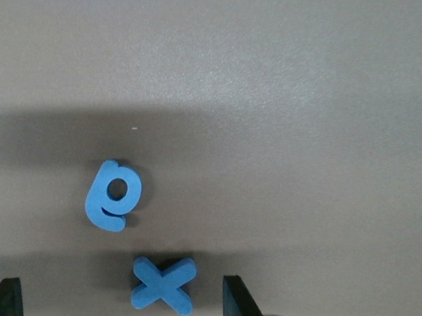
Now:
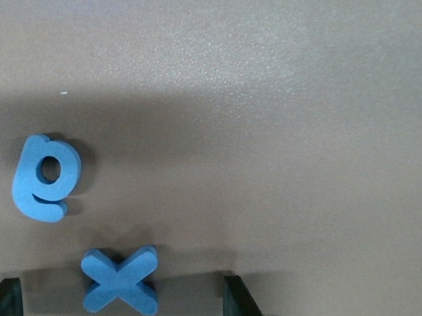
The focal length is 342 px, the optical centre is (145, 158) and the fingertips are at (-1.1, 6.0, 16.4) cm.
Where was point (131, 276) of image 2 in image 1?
[173, 282]
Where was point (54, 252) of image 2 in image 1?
[111, 255]
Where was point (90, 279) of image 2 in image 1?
[139, 280]
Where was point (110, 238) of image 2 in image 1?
[158, 247]
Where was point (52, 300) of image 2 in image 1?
[105, 294]
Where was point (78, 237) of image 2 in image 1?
[133, 244]
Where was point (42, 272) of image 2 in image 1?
[100, 270]
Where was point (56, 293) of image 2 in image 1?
[109, 288]
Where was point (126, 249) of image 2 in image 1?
[170, 259]
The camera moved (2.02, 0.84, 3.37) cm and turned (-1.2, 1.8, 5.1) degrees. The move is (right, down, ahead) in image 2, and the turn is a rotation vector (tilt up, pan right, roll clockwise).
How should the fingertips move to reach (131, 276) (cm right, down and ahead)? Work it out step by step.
Match in image 1: (173, 282)
Lens distortion: small
Corrected for the turn = (173, 282) rotated by (1.2, -1.8, -5.1) degrees = (173, 271)
Disparity in x = 173 - 131 = 42 px
Pixels from centre = 173 - 145 = 28 px
Depth = (focal length * move right - pixels from centre * move ahead) / disparity = (342 * 2.02 - 28 * 3.37) / 42 = (690.84 - 94.36) / 42 = 596.48 / 42 = 14.2 cm
Right of the camera = (x - centre x) * depth / focal length = (131 - 145) * 14.2 / 342 = -0.6 cm
Down from the camera = (y - centre y) * depth / focal length = (276 - 158) * 14.2 / 342 = 4.9 cm
Offset = (right, down, depth) - fingertips = (-0.6, 4.9, 14.2) - (-1.1, 6.0, 16.4) = (0.5, -1.1, -2.2) cm
Between the fingers? maybe
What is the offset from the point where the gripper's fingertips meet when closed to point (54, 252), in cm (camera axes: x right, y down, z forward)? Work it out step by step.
Match in image 1: (111, 255)
Lens distortion: small
Corrected for the turn = (111, 255) rotated by (1.2, -1.8, -5.1) degrees = (109, 251)
Disparity in x = 109 - 54 = 55 px
Pixels from centre = 109 - 145 = -36 px
Depth = (focal length * move right - pixels from centre * move ahead) / disparity = (342 * 2.02 - (-36) * 3.37) / 55 = (690.84 - (-121.32)) / 55 = 812.16 / 55 = 14.8 cm
Right of the camera = (x - centre x) * depth / focal length = (54 - 145) * 14.8 / 342 = -3.9 cm
Down from the camera = (y - centre y) * depth / focal length = (252 - 158) * 14.8 / 342 = 4.1 cm
Offset = (right, down, depth) - fingertips = (-3.9, 4.1, 14.8) - (-1.1, 6.0, 16.4) = (-2.8, -1.9, -1.6) cm
Between the fingers? no
